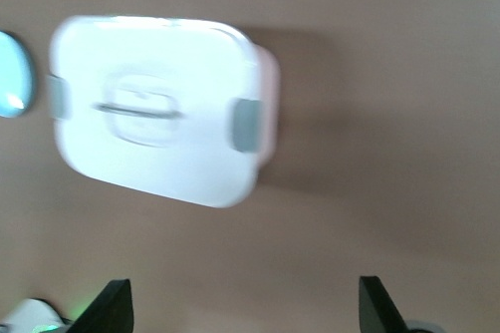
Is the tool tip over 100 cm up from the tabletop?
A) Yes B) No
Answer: B
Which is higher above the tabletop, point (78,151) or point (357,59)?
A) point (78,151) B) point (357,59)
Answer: A
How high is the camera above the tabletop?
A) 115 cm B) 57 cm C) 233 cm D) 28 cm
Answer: B
